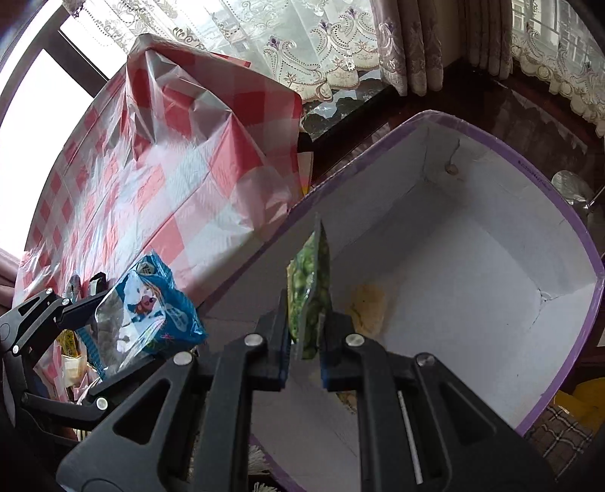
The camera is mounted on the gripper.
How far from the camera would you say the spot at pixel 447,81 is?

about 36.0in

How far from the camera would you say the spot at pixel 387,127 is?

about 37.5in

How far from the camera would you say the spot at pixel 342,123 is?

about 35.0in

